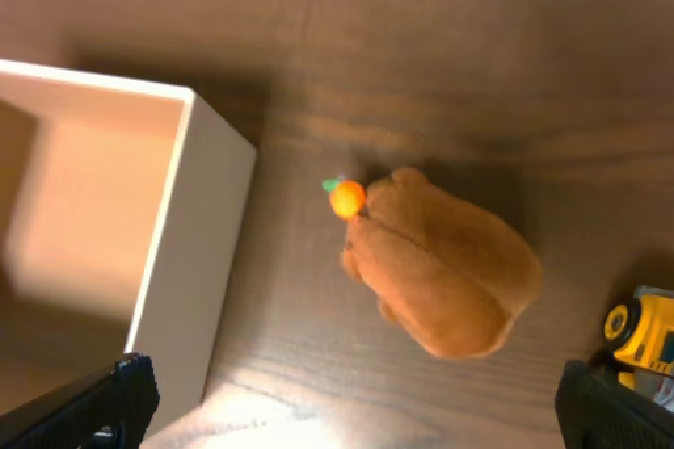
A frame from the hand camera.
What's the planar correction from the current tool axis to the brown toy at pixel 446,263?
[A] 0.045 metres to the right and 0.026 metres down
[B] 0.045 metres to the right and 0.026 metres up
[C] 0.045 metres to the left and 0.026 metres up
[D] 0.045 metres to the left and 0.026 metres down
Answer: [A]
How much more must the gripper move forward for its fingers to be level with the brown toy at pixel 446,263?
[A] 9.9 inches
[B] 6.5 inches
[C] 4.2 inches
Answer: [C]
